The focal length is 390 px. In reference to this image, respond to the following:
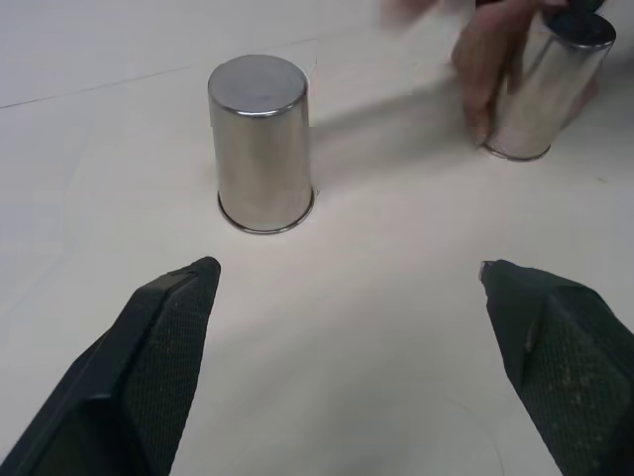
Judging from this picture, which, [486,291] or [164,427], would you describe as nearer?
[164,427]

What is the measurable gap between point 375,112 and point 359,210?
92 mm

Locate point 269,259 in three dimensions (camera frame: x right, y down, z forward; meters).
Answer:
(-0.027, 0.011, 0.224)

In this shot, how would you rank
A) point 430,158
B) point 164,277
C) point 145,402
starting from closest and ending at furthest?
1. point 145,402
2. point 164,277
3. point 430,158

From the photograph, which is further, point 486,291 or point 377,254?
point 377,254

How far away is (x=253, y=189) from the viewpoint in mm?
212

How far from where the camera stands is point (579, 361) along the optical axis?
0.06 metres

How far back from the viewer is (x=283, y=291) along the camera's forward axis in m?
0.21

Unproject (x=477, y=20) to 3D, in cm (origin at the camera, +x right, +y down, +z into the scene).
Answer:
(10.5, -14.3, 25.1)

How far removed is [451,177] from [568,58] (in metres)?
0.10

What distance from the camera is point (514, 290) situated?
8.3cm

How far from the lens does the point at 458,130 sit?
0.943 ft

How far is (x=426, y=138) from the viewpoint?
0.28 metres

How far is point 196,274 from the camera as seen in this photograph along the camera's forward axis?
89 mm

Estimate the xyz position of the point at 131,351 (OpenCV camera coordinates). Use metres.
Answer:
(-0.029, 0.018, 0.061)

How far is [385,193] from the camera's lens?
0.25 metres

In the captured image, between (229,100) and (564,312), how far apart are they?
159 millimetres

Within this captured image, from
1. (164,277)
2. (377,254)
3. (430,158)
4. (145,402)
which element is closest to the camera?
(145,402)

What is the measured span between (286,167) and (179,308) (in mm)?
139

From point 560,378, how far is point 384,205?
18.4cm

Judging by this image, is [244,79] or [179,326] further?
[244,79]

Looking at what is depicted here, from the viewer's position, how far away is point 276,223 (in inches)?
9.19

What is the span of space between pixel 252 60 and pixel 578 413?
0.627ft
